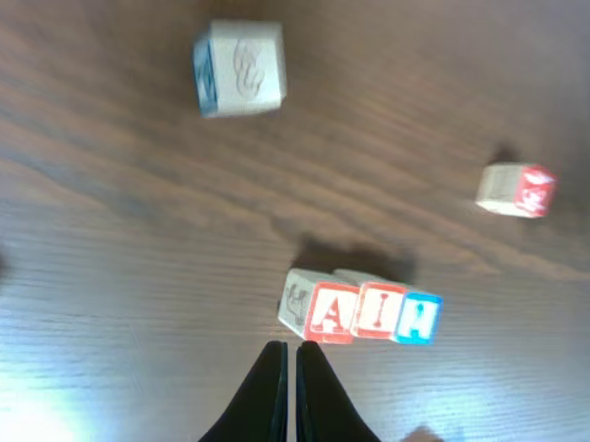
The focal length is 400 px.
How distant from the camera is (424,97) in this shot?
259mm

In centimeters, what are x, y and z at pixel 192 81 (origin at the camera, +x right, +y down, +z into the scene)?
(-4.9, -6.7, 19.0)

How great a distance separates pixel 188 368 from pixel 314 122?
0.149m

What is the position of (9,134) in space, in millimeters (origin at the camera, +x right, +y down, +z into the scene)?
(-115, -35, 158)

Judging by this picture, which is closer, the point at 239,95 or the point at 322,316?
the point at 239,95

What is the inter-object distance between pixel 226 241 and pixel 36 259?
0.279ft

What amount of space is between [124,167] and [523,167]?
0.249 metres

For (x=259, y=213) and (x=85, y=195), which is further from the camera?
(x=259, y=213)

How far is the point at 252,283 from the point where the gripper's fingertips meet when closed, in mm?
124

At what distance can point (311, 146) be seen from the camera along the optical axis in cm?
22.4

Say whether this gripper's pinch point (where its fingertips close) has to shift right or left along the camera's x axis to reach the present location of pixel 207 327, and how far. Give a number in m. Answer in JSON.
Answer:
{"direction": "left", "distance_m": 0.044}

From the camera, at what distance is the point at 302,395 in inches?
2.69

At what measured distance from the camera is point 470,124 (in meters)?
0.282

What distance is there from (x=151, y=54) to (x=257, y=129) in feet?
0.198

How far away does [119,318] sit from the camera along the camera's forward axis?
0.187 meters

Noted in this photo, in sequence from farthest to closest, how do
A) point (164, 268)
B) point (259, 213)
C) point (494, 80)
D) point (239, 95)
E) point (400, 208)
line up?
1. point (494, 80)
2. point (400, 208)
3. point (259, 213)
4. point (164, 268)
5. point (239, 95)

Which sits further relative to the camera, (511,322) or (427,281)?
(511,322)

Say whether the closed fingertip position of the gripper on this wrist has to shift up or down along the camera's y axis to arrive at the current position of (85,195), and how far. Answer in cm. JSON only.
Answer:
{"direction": "up", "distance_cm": 4.5}

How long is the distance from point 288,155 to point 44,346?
0.148 metres

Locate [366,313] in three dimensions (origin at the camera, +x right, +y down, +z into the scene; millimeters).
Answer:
(39, 51, 218)

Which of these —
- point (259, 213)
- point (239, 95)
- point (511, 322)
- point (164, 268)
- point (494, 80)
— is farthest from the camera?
point (511, 322)

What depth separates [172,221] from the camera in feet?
0.633

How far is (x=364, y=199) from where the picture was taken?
246mm

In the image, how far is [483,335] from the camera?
1.043 feet

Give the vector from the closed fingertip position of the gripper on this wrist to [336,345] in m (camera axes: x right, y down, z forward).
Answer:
(0.028, 0.044, 0.155)

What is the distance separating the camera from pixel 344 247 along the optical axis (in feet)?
0.798

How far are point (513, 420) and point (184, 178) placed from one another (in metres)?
0.355
